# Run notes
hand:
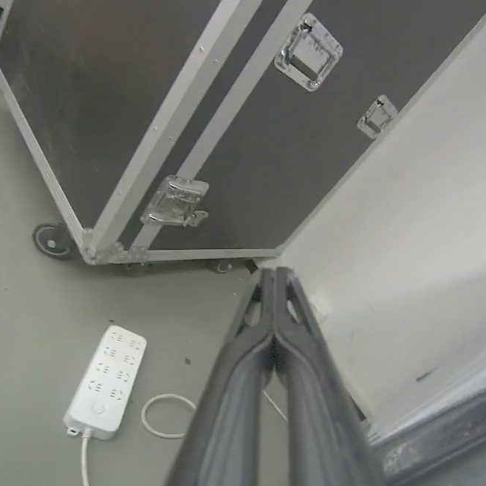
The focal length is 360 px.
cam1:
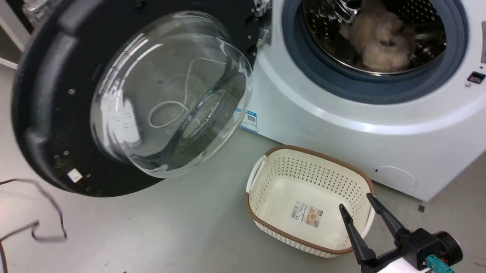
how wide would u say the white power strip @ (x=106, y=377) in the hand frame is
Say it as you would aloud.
ten centimetres
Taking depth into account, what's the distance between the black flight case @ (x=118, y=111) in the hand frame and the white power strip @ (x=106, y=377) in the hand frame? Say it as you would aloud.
fifty-six centimetres
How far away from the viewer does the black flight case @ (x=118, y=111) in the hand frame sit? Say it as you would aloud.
seventy-five centimetres
